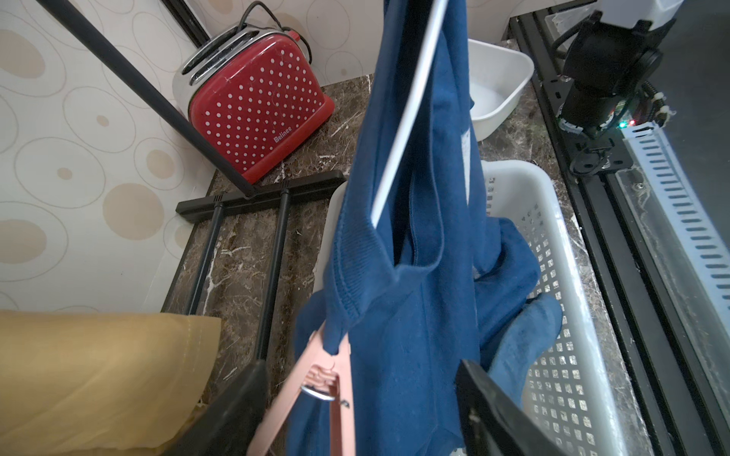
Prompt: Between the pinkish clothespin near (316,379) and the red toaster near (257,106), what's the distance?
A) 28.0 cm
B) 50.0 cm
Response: B

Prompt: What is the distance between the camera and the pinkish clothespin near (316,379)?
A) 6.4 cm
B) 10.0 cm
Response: B

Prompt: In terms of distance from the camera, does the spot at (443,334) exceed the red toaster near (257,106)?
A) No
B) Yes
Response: A

